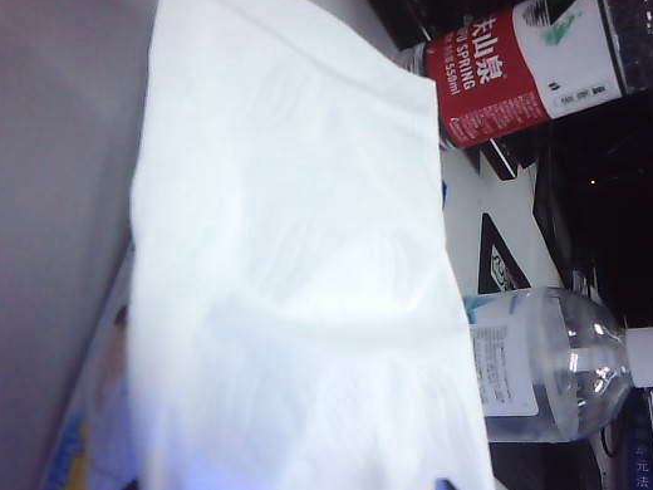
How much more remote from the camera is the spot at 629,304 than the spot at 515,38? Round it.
47 centimetres
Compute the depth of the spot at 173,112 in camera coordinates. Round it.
13 centimetres
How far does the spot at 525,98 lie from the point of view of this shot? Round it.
29 centimetres
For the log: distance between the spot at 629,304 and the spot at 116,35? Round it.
76 centimetres
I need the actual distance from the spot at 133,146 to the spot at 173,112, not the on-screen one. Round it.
6 centimetres
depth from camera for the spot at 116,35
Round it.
19 centimetres
